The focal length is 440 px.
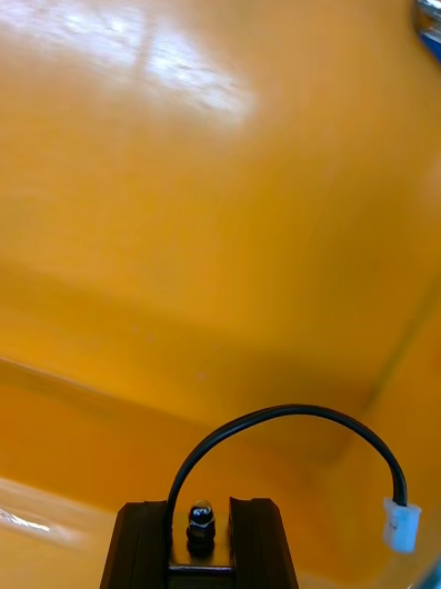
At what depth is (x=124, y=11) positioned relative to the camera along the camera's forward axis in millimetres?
165

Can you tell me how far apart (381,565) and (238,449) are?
0.268ft

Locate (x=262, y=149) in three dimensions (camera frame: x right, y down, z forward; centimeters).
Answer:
(1.7, -5.9, 18.1)

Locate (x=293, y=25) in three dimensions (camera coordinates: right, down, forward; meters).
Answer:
(0.027, -0.100, 0.166)

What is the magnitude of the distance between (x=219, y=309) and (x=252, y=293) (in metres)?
0.017

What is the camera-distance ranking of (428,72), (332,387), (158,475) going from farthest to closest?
(332,387) > (158,475) > (428,72)

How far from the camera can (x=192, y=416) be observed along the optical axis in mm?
227

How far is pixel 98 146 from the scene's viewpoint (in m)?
0.182

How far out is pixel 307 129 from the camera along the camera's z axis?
178mm

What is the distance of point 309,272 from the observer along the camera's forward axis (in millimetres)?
199

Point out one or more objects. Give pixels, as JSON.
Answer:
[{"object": "white plug", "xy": [401, 525]}, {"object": "black cable", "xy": [278, 413]}]

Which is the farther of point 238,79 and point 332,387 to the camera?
point 332,387

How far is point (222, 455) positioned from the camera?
0.720ft

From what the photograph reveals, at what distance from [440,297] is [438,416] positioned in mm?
55

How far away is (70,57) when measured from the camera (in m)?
0.171

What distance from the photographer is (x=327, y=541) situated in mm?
194

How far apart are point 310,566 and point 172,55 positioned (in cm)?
21.5

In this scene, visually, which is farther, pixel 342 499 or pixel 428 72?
pixel 342 499
